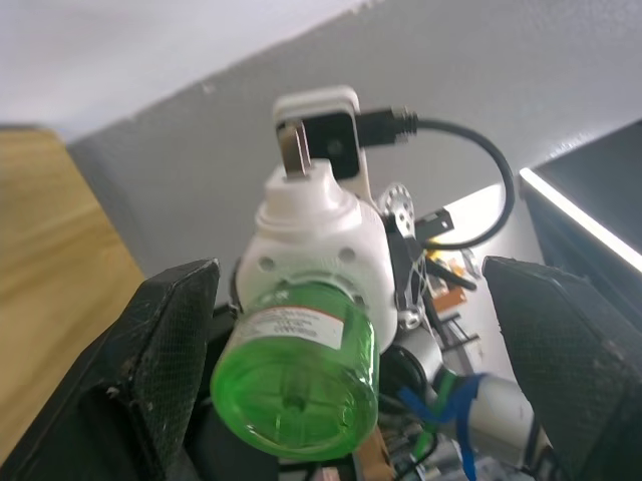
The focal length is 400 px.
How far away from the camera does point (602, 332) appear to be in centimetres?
6.1

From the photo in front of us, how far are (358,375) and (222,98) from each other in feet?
1.946

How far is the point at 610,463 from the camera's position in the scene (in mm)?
62

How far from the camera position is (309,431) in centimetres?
10.5

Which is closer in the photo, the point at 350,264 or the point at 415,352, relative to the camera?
the point at 350,264

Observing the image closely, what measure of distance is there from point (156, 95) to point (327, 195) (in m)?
0.567

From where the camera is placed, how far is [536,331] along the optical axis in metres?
0.076

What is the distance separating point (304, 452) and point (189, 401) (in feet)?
0.147

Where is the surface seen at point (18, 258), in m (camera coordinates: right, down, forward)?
(-0.264, 0.017, 0.341)

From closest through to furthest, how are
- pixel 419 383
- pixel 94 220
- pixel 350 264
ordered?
pixel 350 264 < pixel 419 383 < pixel 94 220

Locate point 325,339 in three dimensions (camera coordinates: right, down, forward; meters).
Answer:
(0.001, 0.026, 0.101)

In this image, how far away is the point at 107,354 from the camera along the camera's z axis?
0.198 ft

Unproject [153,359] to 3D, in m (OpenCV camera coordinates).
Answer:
(-0.027, 0.019, 0.063)

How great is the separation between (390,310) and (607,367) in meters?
0.079

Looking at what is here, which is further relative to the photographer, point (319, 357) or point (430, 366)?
point (430, 366)

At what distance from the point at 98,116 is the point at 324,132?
0.518 m

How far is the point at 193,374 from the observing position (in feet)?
0.266

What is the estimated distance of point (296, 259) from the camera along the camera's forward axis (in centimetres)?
12.5

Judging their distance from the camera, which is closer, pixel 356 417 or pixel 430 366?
pixel 356 417

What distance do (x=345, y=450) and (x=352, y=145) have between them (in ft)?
0.468

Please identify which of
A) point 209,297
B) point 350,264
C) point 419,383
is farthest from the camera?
point 419,383

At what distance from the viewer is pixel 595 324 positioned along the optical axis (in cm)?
6.2

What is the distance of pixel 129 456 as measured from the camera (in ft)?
0.199
